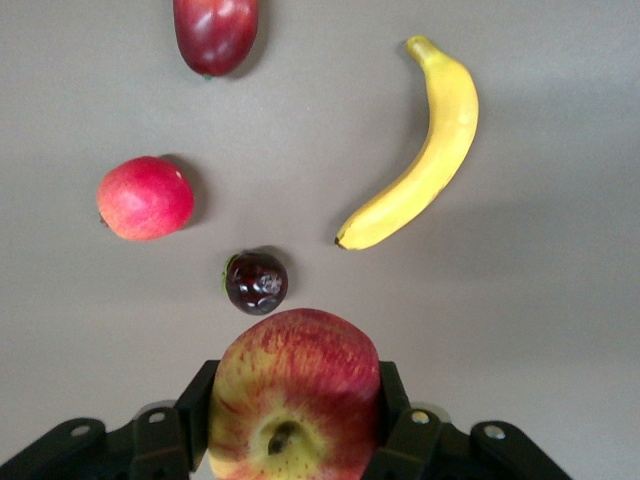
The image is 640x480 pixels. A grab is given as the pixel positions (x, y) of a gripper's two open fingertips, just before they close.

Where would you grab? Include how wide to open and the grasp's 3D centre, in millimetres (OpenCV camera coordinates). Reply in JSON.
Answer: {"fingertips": [[125, 151], [171, 242]], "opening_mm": 90, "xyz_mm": [-159, -42, 352]}

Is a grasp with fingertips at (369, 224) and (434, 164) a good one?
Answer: No

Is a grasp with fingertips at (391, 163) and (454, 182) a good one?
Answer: Yes

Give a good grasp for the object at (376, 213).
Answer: [[398, 155], [458, 177]]

